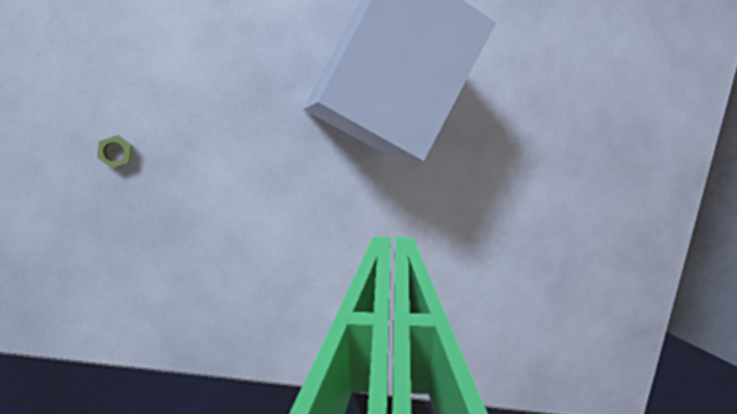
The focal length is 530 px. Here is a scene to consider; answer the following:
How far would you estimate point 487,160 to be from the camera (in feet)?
0.938

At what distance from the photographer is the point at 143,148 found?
251mm

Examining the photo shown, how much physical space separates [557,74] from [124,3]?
21.9 centimetres

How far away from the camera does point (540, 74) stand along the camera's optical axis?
0.936 feet

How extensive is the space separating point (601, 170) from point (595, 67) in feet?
0.191

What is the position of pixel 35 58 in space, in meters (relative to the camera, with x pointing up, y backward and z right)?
(0.065, -0.238, -0.145)

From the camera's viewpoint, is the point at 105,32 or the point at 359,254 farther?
the point at 359,254

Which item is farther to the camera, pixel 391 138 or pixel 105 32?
pixel 105 32

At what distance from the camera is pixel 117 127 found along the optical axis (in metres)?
0.248

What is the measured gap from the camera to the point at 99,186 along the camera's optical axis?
0.820ft

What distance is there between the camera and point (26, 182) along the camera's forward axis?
9.60 inches

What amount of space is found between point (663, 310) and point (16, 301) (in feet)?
1.147

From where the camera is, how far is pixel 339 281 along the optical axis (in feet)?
0.914

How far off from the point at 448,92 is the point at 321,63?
81 millimetres

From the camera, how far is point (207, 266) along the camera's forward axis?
264 mm

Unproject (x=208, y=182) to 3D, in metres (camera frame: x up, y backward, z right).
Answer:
(0.012, -0.259, -0.077)
